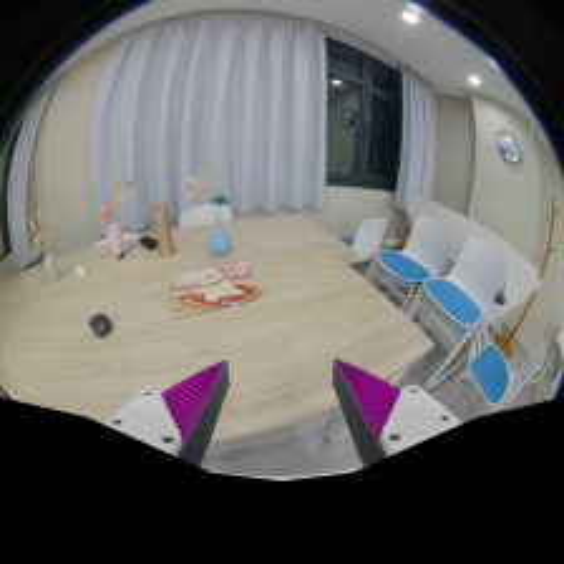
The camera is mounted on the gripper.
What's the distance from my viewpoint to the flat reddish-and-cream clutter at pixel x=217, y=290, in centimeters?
Approximately 60 cm.
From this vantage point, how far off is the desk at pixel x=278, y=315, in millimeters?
That's 540 mm.
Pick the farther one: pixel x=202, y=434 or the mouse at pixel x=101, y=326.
The mouse at pixel x=101, y=326 is more distant.
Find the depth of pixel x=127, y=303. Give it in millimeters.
The depth is 521 mm.
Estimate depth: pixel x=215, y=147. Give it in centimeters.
115 cm, roughly.
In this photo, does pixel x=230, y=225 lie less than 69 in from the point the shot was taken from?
yes
